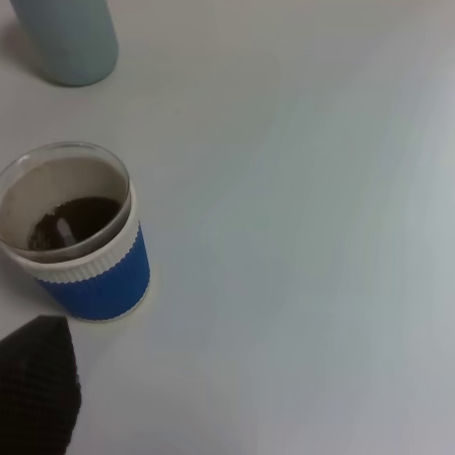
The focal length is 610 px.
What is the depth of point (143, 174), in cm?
44.9
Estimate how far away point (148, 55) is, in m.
0.535
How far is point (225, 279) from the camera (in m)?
0.398
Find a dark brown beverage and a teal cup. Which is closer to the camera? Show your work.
Dark brown beverage: pixel (77, 219), depth ≈ 33.6 cm
Teal cup: pixel (61, 9), depth ≈ 44.2 cm
Comparison: 33.6 < 44.2
Answer: dark brown beverage
